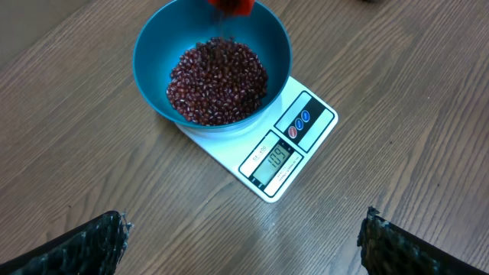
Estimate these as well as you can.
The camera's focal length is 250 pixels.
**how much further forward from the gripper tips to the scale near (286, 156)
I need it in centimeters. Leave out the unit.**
20.1

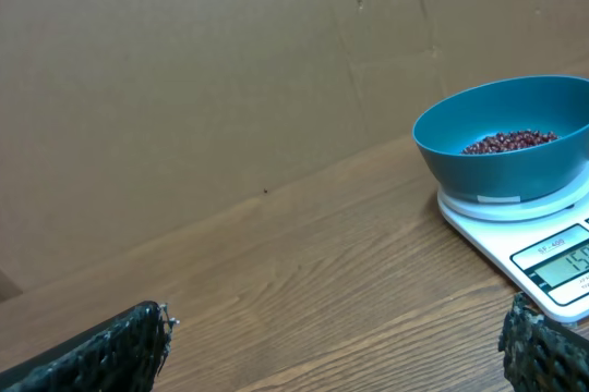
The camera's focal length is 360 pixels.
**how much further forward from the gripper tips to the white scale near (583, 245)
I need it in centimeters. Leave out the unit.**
16.0

